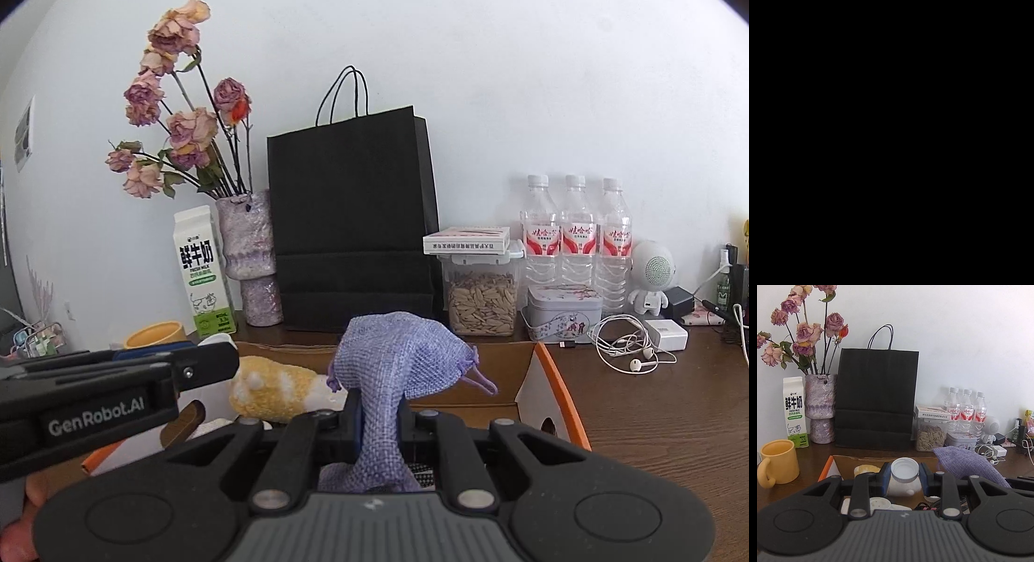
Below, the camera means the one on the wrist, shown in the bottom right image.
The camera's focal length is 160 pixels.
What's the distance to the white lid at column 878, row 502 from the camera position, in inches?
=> Approximately 8.7 inches.
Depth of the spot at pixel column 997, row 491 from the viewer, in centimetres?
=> Approximately 6.8 centimetres.
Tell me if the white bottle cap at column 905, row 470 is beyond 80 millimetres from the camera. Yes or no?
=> Yes
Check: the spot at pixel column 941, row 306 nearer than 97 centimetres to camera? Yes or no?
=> Yes
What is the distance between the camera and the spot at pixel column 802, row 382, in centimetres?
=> It's about 44.2 centimetres away.
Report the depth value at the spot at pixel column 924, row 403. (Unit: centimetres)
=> Roughly 60.6 centimetres from the viewpoint.
